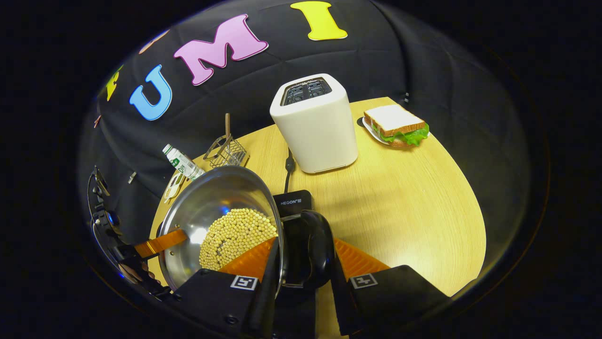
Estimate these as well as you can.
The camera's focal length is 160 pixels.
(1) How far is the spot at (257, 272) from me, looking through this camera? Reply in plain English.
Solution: I'd estimate 7.5cm.
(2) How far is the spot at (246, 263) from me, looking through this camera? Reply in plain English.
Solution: I'd estimate 8.5cm.
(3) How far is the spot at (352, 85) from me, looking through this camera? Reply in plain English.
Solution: I'd estimate 53.4cm.
